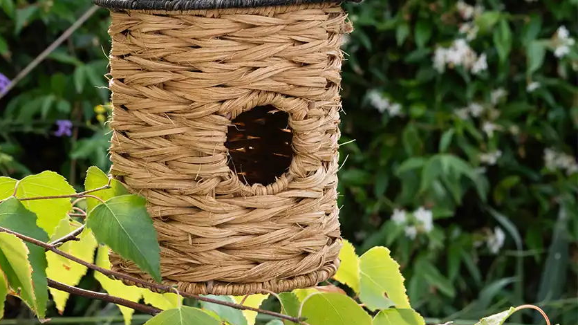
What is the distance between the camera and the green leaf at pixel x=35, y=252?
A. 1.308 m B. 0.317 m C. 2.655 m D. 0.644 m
D. 0.644 m
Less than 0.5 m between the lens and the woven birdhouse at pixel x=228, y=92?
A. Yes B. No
B. No
